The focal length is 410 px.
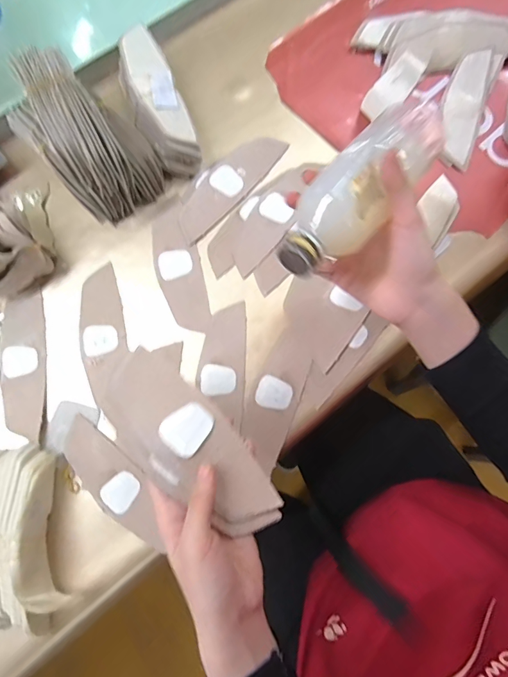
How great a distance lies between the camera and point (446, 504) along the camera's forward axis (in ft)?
1.44

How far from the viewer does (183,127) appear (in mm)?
474

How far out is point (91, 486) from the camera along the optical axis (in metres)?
0.43

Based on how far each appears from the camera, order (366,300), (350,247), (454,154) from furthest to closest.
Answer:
(454,154)
(366,300)
(350,247)

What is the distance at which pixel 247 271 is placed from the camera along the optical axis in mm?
487

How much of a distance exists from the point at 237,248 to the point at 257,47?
295 mm

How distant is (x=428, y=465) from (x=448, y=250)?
10.68 inches

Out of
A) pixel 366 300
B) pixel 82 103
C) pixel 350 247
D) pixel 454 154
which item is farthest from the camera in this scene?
pixel 454 154

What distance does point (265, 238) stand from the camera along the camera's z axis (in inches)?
19.28

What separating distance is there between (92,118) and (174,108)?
0.10 metres

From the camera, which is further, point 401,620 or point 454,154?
point 454,154

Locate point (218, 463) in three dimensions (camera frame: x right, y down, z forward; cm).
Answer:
(-2.8, 9.8, 32.2)

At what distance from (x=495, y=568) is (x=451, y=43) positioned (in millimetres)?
606

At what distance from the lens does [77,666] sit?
987 mm

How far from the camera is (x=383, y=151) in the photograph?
299 millimetres

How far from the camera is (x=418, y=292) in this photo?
0.33 meters

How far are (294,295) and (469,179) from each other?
10.56 inches

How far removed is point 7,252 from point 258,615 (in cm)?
41.8

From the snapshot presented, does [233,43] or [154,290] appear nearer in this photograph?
[154,290]

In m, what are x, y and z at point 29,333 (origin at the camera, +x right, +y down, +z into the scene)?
(-0.258, -0.006, 0.469)

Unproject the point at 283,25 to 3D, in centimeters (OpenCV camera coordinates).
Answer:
(4.1, -43.4, 56.7)

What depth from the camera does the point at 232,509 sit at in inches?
12.56

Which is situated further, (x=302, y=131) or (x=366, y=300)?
(x=302, y=131)
